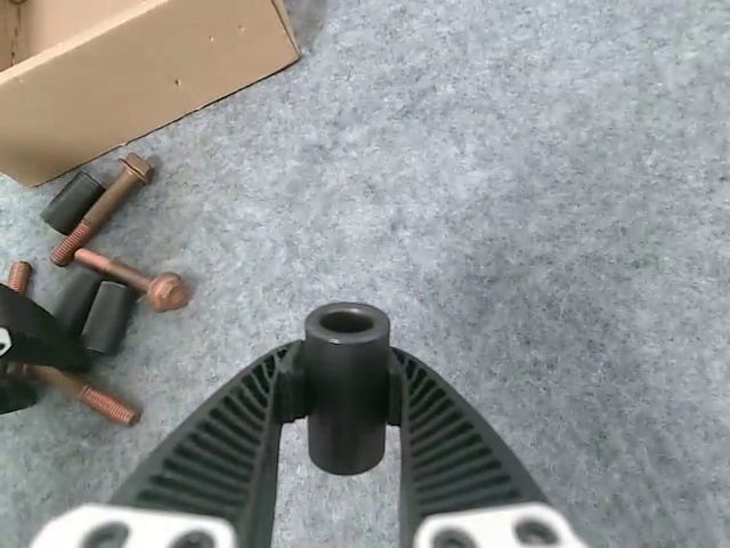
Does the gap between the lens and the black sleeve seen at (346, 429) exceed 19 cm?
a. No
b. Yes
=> a. No
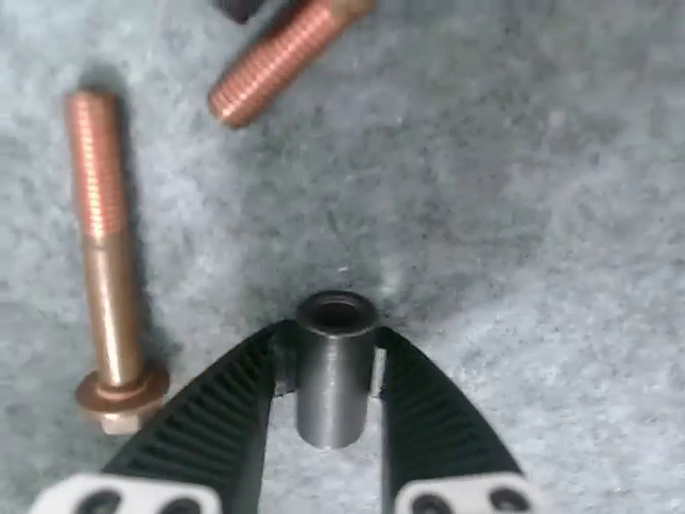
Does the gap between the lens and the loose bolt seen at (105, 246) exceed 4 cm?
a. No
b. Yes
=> b. Yes
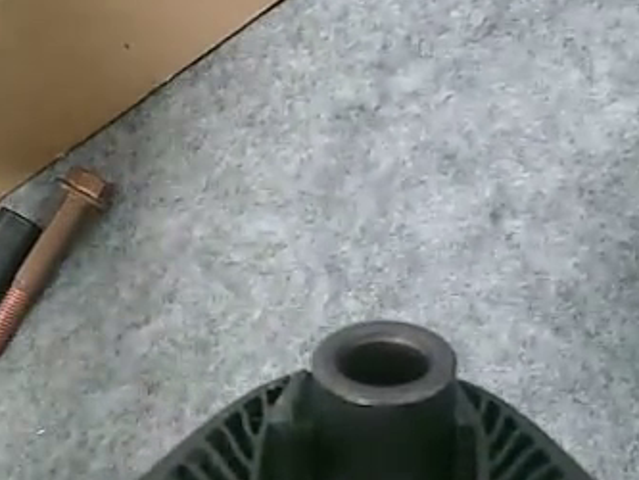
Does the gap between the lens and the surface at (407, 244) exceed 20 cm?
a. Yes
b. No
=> a. Yes
